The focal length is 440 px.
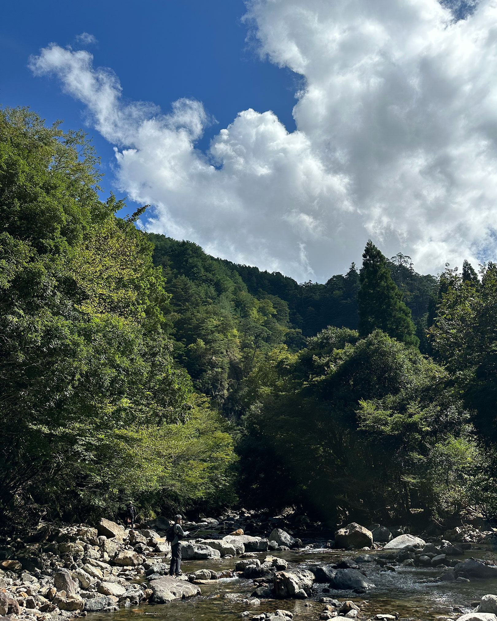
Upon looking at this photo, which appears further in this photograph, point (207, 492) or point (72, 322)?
point (207, 492)

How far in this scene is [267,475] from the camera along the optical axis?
34219mm

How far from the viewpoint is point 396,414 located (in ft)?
78.3

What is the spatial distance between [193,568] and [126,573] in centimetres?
264

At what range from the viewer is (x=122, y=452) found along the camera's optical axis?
17.5m

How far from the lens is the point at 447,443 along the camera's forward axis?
74.3ft

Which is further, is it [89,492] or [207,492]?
[207,492]

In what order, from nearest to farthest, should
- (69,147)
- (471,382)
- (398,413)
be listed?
(471,382) → (398,413) → (69,147)

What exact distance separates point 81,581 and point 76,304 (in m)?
11.0

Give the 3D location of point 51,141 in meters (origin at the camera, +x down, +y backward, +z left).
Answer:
(-10.66, -27.52, 12.41)

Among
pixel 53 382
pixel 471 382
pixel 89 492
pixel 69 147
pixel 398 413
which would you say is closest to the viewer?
pixel 53 382

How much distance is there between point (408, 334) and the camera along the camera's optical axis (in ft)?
151

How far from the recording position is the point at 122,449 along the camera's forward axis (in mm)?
17359

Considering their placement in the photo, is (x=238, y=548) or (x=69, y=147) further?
(x=69, y=147)

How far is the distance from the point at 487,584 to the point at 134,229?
92.9 ft

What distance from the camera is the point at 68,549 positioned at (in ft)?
52.9

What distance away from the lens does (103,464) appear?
17359 mm

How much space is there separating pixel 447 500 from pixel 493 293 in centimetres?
1492

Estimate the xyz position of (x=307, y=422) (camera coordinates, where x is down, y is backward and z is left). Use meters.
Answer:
(8.20, -32.03, -4.36)

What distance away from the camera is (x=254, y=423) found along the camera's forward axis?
120 ft

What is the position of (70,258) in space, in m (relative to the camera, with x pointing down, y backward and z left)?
(-2.32, -19.53, 7.96)

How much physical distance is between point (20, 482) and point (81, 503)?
5043 millimetres

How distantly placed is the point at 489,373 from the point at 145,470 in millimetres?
13941
